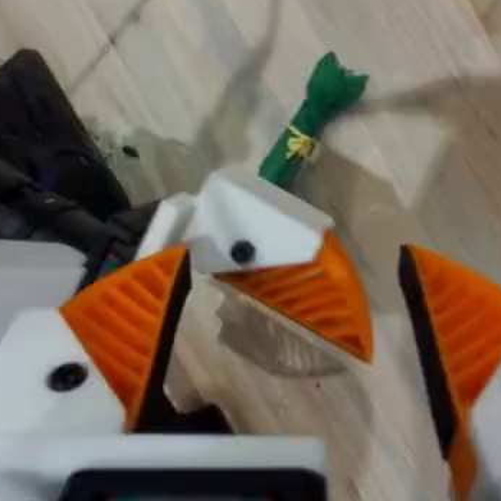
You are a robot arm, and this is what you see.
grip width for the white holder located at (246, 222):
4.0 cm
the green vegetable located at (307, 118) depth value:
35.0 cm
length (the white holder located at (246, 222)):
6.2 cm
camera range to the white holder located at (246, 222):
20.2 cm
